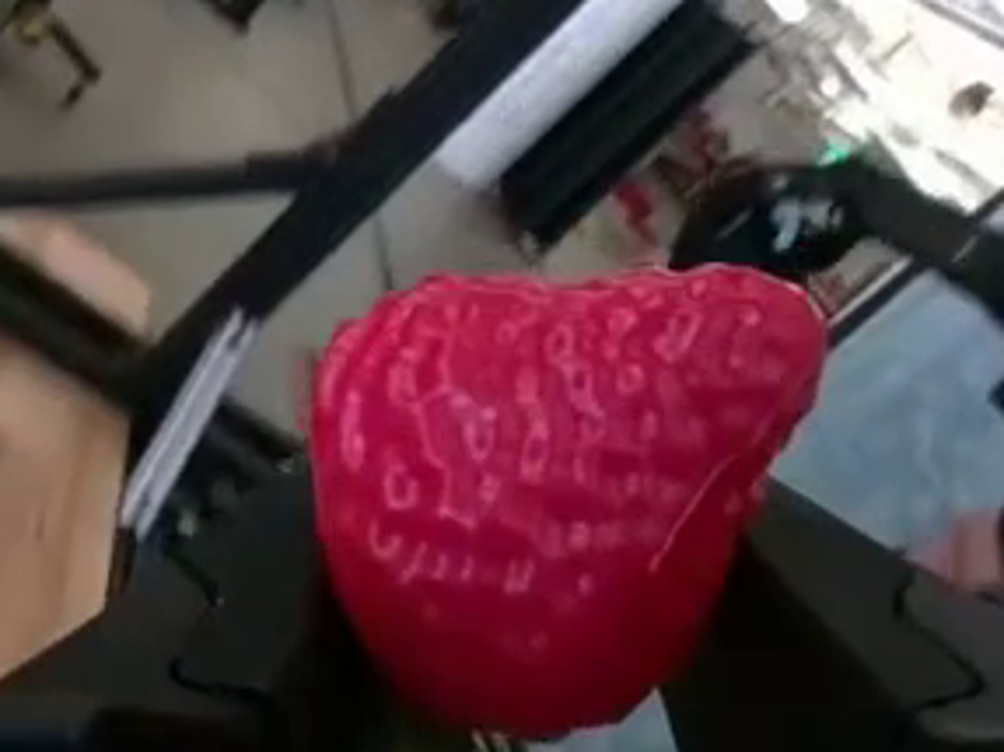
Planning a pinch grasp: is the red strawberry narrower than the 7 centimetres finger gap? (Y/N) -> Y
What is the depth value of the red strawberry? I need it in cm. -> It's about 7.3 centimetres away.
